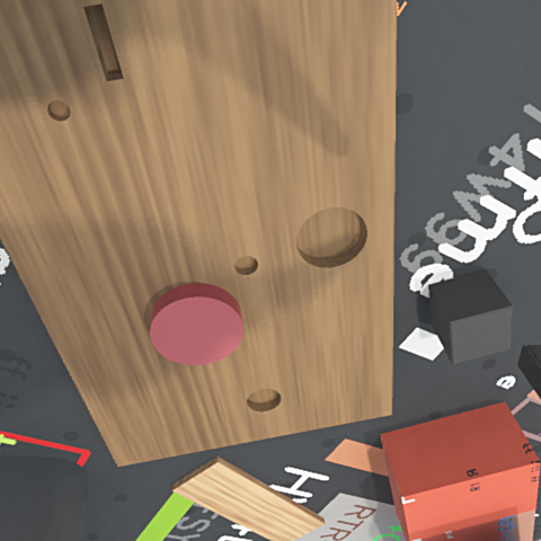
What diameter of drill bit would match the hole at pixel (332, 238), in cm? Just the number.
2.3

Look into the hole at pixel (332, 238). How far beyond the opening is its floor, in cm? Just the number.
0.5

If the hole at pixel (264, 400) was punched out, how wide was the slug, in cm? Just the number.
1.4

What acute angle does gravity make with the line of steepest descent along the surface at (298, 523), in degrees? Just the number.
90

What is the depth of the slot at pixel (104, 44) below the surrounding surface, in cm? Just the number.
0.5

